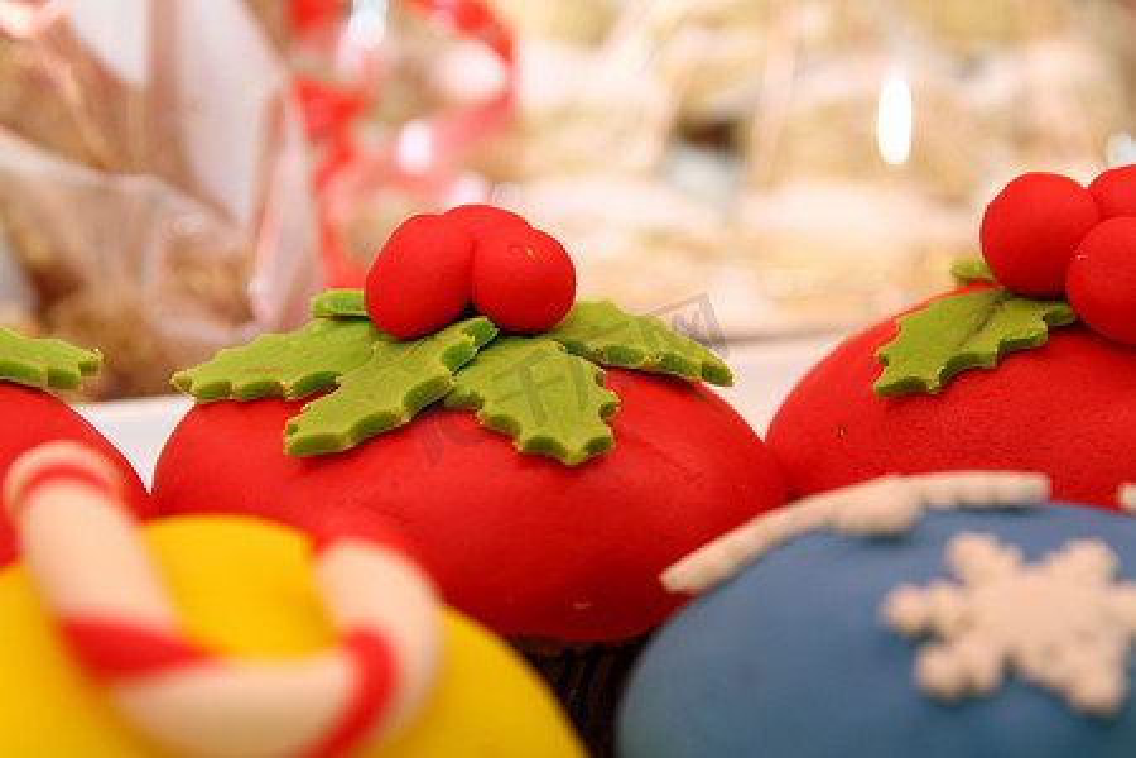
Q1. Grasp planning: width of the red marzipan ball at x=1036, y=231? Report lengths in m. Return JSON.
A1. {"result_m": 0.012}

Q2. How long is the red fondant cake at x=503, y=499? Report lengths in m. Return JSON.
A2. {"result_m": 0.071}

Q3. Kindly provide the distance between the pair of red berries at x=468, y=274 and the red fondant cake at x=503, y=499. Report lengths in m. Return JSON.
A3. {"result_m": 0.031}

Q4. How big is the pair of red berries at x=468, y=274 along its longest side? Report lengths in m. Return JSON.
A4. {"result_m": 0.025}

